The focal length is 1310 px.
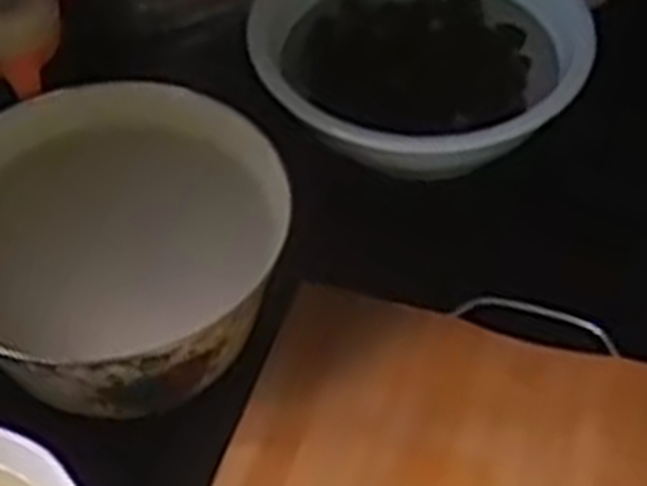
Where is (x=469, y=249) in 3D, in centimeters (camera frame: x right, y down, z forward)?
(13.7, 0.6, 122.9)

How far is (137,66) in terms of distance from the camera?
2.983 ft

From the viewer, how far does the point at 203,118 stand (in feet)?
2.521

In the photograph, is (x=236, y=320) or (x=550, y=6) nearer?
(x=236, y=320)

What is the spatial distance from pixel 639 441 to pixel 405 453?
0.129 m

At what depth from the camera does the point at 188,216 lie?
0.761m

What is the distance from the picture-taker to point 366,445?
72.3 centimetres

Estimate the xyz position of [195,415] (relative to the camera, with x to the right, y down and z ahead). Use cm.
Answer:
(-7.7, 10.3, 79.5)

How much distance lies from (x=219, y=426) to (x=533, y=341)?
195 mm

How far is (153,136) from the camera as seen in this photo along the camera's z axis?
0.769m

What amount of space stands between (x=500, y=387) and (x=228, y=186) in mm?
194

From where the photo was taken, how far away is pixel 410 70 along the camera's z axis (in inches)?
37.55

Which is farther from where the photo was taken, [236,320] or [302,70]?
[302,70]

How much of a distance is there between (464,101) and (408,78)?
0.145 feet

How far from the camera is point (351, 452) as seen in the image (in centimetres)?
72.1

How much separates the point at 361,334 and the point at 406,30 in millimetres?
275

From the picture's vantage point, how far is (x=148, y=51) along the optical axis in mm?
897

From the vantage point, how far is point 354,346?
749 millimetres

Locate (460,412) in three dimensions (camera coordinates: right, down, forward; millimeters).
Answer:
(76, 94, 732)

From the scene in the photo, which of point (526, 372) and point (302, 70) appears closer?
point (526, 372)

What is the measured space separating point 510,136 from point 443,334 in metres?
0.149
